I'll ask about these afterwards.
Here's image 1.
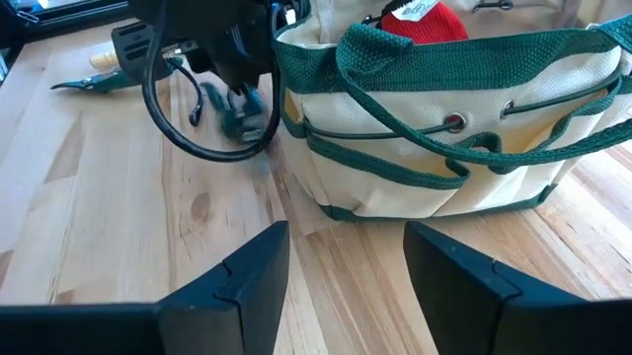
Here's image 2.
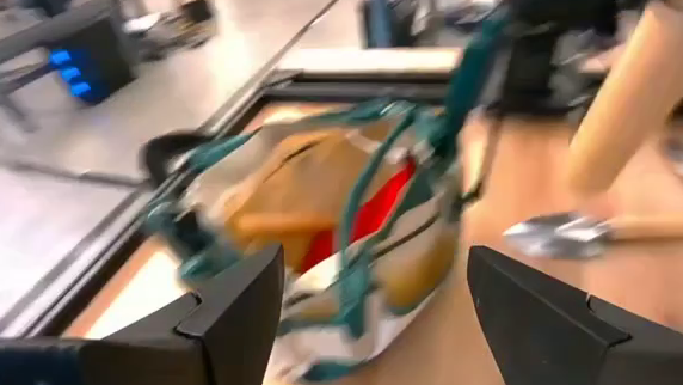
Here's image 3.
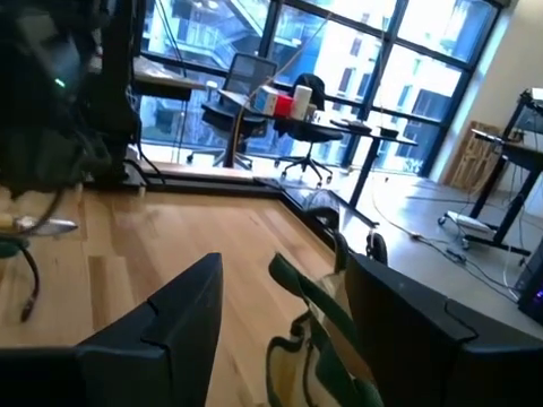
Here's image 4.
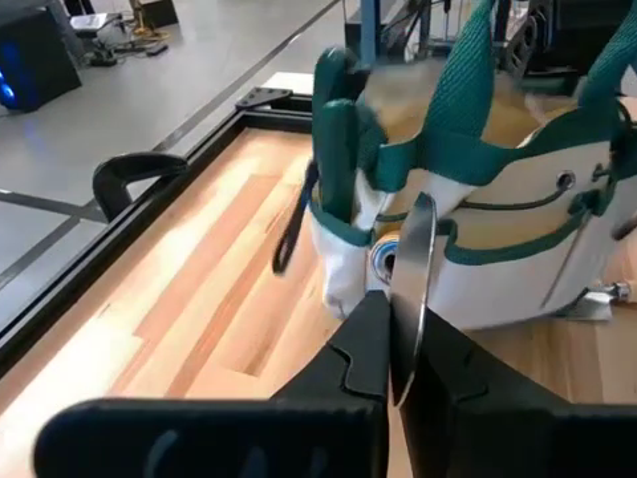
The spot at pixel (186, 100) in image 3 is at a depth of 1.215 meters.
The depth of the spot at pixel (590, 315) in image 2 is 0.066 meters.
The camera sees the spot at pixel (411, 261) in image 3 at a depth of 2.738 meters.
